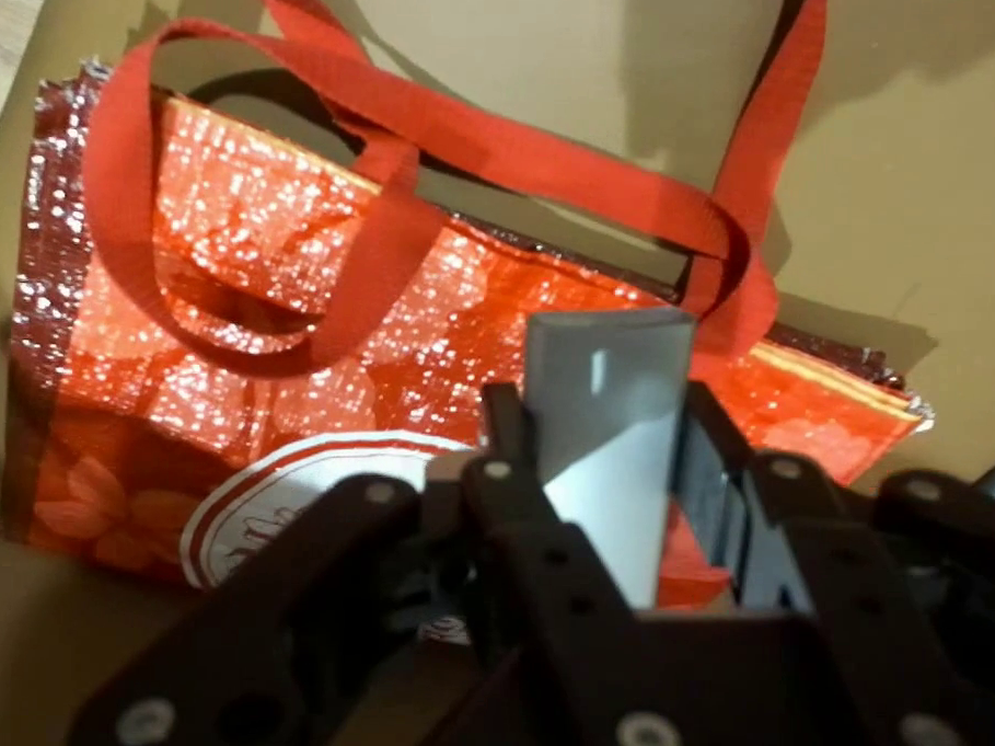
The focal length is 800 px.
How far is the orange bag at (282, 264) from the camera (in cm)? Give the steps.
Physical size ≈ 25.1 cm
Endpoints: (15, 310), (774, 181)
Size in pixels = √((774 − 15)² + (310 − 181)²) = 770 px
Depth = focal length × physical size ÷ size in pixels = 800 × 25.1 ÷ 770 = 26.1 cm
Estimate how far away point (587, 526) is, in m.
0.165
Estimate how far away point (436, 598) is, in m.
0.121
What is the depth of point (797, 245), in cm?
29.1
